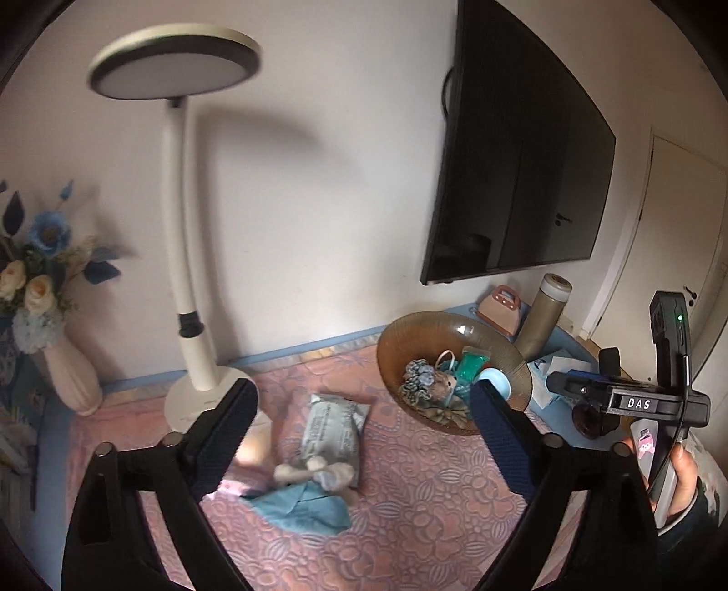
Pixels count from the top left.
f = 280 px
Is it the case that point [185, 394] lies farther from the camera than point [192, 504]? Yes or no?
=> yes
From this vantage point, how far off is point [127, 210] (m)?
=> 0.264 m
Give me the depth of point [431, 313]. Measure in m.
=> 0.521 m
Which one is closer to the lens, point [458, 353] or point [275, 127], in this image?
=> point [275, 127]
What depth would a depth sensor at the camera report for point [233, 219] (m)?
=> 0.354 m
